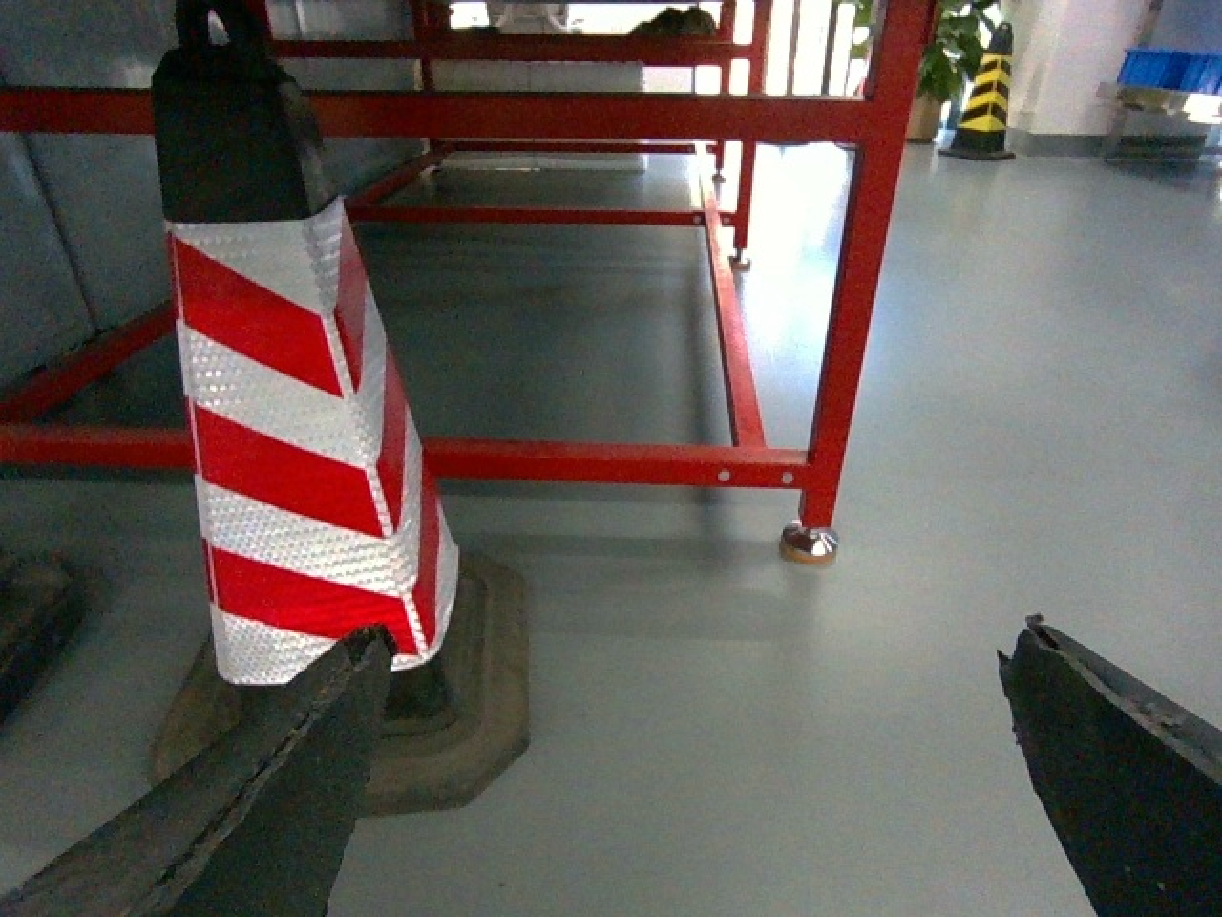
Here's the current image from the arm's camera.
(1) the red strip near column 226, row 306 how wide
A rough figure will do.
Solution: 5 cm
